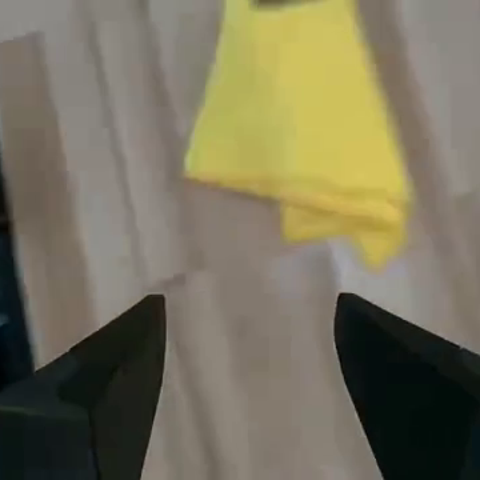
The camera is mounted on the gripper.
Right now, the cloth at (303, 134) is 212 millimeters from the gripper tips.
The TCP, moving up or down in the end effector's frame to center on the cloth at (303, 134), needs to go 21 millimeters up.
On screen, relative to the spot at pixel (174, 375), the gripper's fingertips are higher.
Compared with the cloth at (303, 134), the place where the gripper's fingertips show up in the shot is lower.
